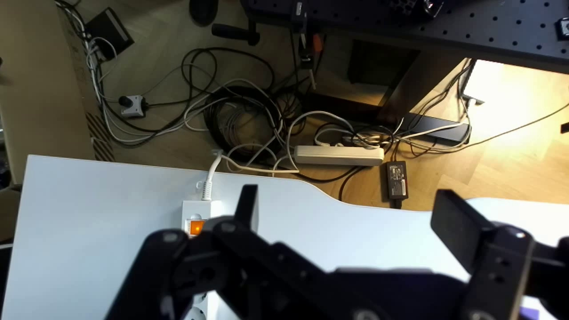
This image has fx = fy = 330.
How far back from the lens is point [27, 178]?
55.3 cm
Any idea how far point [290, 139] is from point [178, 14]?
71.7 cm
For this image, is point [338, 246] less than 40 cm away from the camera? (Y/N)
N
